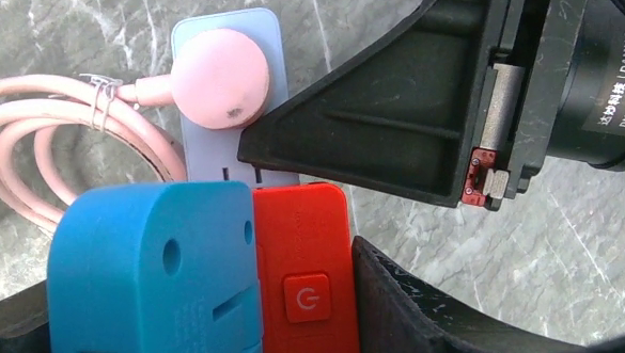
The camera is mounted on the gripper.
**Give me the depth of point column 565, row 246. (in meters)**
0.349m

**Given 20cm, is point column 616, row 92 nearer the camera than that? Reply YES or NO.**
YES

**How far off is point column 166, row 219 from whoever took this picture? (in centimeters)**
7.4cm

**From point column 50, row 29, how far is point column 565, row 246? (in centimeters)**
36.6cm

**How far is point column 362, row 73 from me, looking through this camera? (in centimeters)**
16.5cm

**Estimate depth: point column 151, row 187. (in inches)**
3.0in

